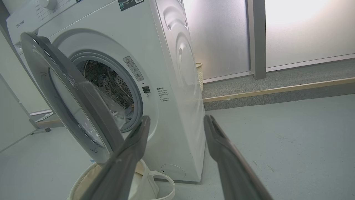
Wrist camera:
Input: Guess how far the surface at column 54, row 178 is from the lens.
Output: approximately 92.5 centimetres
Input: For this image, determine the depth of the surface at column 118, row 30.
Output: approximately 37.9 centimetres
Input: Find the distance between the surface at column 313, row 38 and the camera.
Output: approximately 102.9 centimetres
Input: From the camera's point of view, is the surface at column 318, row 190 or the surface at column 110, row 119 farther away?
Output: the surface at column 318, row 190
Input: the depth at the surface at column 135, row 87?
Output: approximately 47.2 centimetres
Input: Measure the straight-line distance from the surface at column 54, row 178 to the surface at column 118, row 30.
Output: approximately 116.5 centimetres
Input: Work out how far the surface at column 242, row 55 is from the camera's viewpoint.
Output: approximately 120.4 centimetres
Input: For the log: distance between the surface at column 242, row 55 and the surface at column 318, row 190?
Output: approximately 104.1 centimetres
